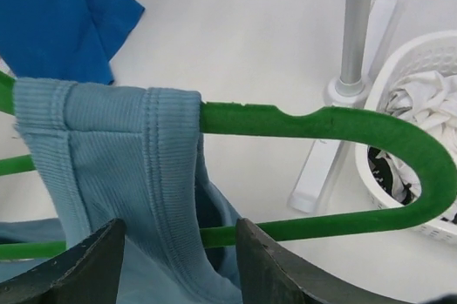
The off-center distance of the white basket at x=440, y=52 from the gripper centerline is 30.1 cm to the right.
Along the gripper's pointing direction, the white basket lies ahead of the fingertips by 28.5 cm.
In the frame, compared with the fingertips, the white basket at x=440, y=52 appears higher.
